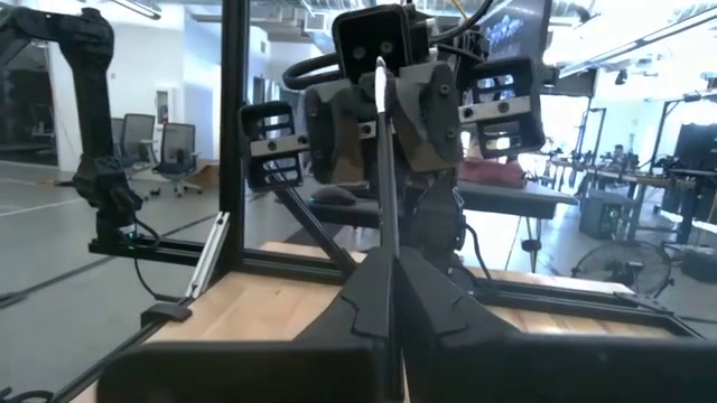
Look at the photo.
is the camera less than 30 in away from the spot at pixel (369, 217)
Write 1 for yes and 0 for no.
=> 0
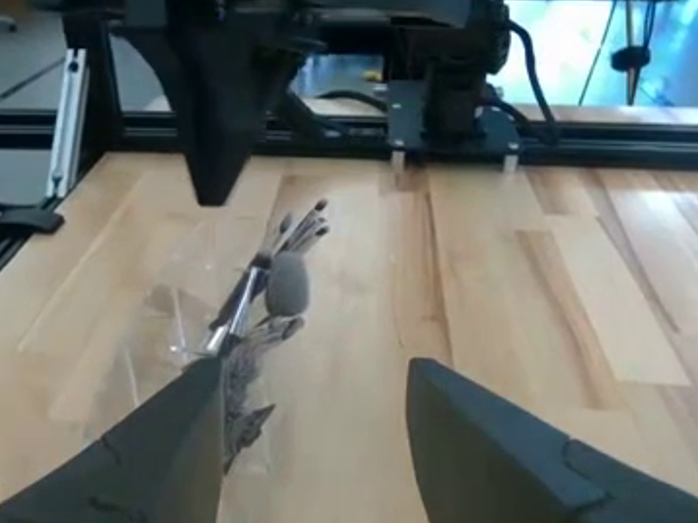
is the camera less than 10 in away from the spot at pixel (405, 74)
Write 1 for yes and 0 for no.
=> 0
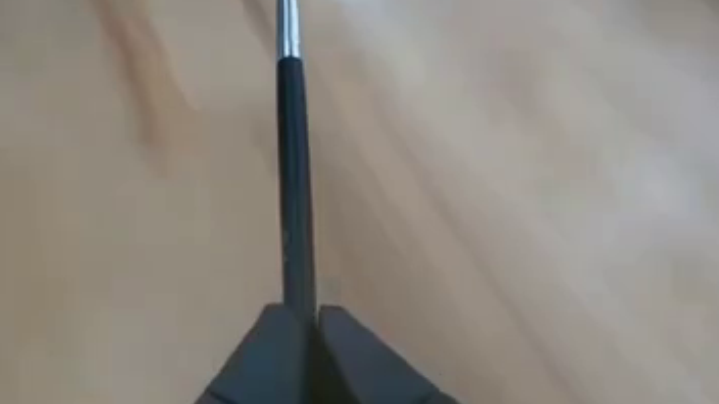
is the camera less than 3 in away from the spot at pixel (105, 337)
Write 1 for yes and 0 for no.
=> 0
